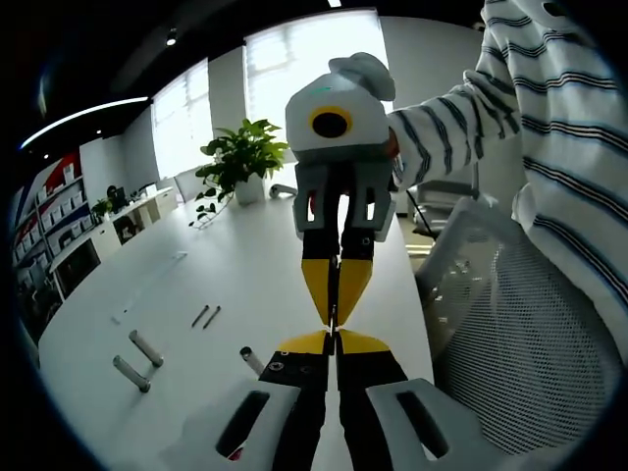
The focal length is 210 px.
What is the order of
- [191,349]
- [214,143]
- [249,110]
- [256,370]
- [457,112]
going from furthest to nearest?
[249,110], [214,143], [191,349], [457,112], [256,370]

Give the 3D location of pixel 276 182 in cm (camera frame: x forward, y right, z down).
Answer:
(112.9, -29.8, -32.7)

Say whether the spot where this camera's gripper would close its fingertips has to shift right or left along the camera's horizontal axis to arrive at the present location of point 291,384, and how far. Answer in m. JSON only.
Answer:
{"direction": "left", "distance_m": 0.016}

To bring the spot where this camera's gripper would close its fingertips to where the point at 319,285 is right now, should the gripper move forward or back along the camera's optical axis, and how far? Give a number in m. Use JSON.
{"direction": "forward", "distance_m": 0.024}

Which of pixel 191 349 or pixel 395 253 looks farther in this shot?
pixel 395 253

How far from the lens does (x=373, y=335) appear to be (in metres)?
0.25

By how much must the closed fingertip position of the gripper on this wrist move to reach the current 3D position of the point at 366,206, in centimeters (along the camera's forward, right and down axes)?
(3.6, 2.5, -8.3)

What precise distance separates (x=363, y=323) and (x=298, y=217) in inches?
7.32

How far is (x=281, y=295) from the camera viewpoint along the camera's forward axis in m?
0.33

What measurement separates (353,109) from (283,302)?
28.8 centimetres

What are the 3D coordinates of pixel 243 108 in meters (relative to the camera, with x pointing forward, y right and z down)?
(2.097, -1.077, -1.669)

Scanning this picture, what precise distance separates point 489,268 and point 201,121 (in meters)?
3.57

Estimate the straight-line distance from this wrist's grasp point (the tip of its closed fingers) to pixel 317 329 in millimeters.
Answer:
164

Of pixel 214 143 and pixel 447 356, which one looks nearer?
pixel 447 356

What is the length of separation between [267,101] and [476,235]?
8.857 feet

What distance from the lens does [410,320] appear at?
25.8 centimetres

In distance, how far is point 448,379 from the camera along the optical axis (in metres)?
0.18

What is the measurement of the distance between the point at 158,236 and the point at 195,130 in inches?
112.19

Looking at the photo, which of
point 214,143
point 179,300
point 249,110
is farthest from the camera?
point 249,110

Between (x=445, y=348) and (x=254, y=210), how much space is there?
0.73 m

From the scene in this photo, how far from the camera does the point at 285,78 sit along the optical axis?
1916mm

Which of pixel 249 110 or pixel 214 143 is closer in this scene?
pixel 214 143

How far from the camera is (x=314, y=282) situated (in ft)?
0.46

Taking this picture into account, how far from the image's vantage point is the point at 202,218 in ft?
2.46

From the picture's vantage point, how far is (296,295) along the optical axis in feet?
1.08

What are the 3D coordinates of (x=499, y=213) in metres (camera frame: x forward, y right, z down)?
(0.201, 0.225, -0.034)

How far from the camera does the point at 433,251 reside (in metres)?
0.31
